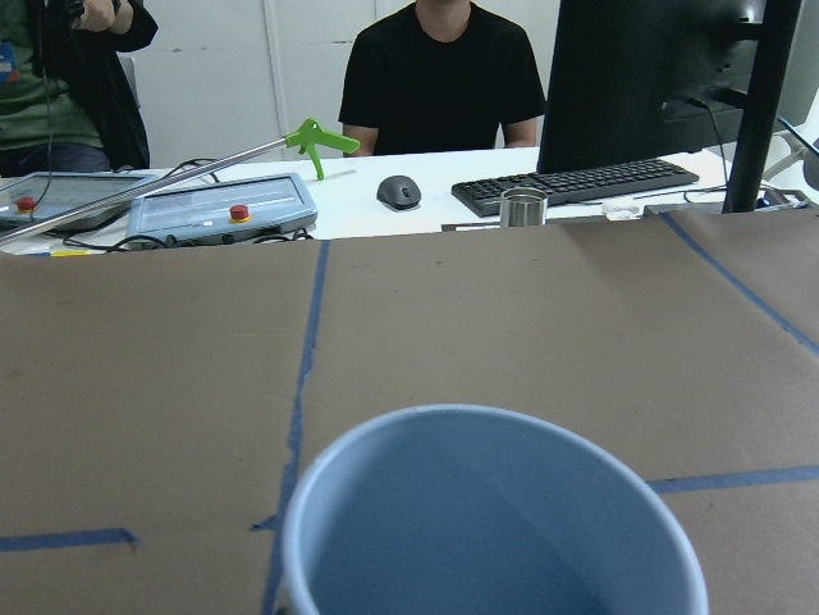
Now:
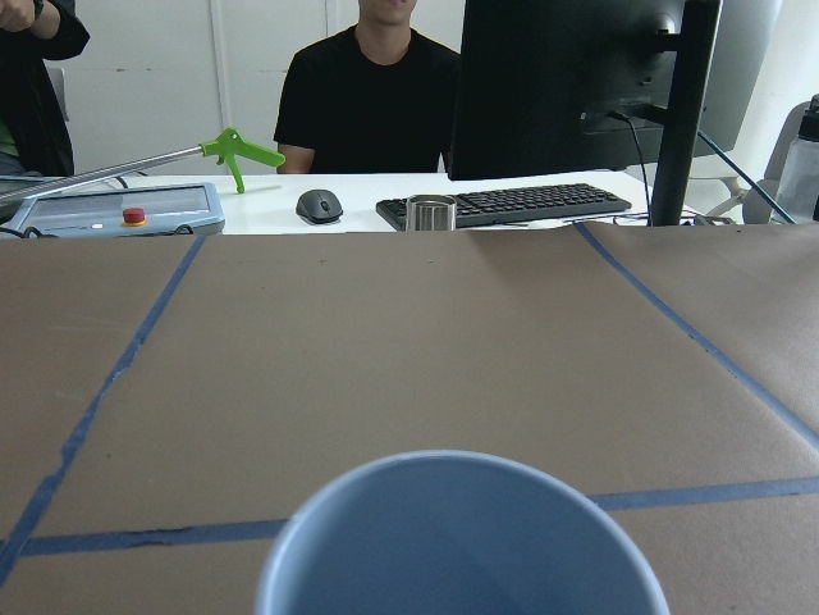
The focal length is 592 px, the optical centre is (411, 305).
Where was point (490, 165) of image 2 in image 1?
[577, 159]
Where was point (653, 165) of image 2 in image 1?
[731, 145]
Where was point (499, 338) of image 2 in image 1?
[614, 335]
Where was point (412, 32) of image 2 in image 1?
[472, 6]
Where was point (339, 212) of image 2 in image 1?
[419, 197]
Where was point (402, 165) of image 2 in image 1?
[464, 140]
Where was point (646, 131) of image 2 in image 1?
[724, 114]
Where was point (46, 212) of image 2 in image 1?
[156, 209]
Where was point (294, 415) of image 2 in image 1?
hidden
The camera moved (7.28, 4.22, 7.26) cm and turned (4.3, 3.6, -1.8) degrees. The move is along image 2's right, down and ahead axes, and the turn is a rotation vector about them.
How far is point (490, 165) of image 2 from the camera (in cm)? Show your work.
Same point in image 1: (577, 159)
Lens distortion: small
With the camera's turn undone = (577, 159) rotated by (-4.3, -3.6, 1.8) degrees = (539, 212)
Shift in x = 539 - 490 = 49 px
Pixels from centre = 539 - 411 = 128 px
Depth = (focal length * move right - pixels from centre * move ahead) / shift = (592 * 7.28 - 128 * 7.26) / 49 = (4309.76 - 929.28) / 49 = 3380.48 / 49 = 69.0 cm
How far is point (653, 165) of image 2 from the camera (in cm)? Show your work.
Same point in image 1: (731, 145)
Lens distortion: small
With the camera's turn undone = (731, 145) rotated by (-4.3, -3.6, 1.8) degrees = (684, 205)
Shift in y = 205 - 165 = 40 px
Pixels from centre = 205 - 305 = -100 px
Depth = (focal length * move down - pixels from centre * move ahead) / shift = (592 * 4.22 - (-100) * 7.26) / 40 = (2498.24 - (-726)) / 40 = 3224.24 / 40 = 80.6 cm
